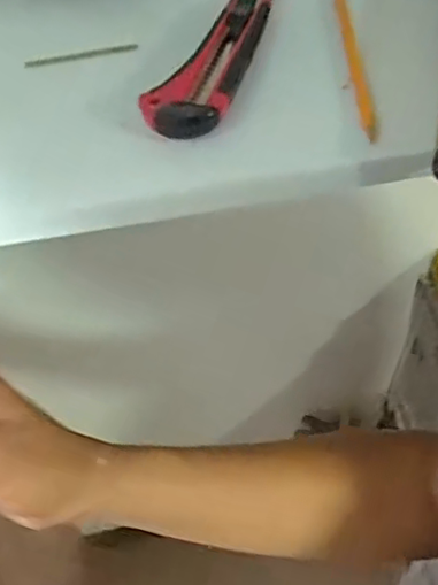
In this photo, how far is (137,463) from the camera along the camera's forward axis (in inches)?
15.82

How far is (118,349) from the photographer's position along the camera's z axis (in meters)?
1.160

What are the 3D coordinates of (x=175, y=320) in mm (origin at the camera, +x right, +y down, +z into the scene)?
(-70, 45, 1146)

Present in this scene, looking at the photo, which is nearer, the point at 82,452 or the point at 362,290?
the point at 82,452

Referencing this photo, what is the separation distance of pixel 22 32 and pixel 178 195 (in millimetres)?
164

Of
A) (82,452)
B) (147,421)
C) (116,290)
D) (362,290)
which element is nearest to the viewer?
(82,452)

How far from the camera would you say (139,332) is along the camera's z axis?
3.757ft

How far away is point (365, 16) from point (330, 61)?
0.402 ft

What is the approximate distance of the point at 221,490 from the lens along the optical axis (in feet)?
1.376

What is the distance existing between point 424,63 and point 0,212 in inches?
14.05

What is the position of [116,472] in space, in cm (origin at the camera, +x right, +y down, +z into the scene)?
(-5.7, 10.1, 39.3)

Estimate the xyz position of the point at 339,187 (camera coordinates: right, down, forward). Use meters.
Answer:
(0.069, -0.060, 0.402)

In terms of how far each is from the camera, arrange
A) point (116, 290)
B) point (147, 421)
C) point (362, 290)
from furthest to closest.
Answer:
1. point (147, 421)
2. point (362, 290)
3. point (116, 290)

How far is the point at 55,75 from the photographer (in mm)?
439

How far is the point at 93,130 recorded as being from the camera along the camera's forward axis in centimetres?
41.6

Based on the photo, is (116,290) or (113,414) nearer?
(116,290)

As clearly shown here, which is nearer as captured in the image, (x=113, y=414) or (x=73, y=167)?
(x=73, y=167)

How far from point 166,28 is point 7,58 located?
0.102 meters

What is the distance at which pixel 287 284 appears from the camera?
3.745 ft

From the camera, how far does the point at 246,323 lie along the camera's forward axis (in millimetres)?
1199

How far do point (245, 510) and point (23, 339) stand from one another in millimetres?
714

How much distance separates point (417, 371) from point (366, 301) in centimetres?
20.2

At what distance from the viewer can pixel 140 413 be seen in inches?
50.38
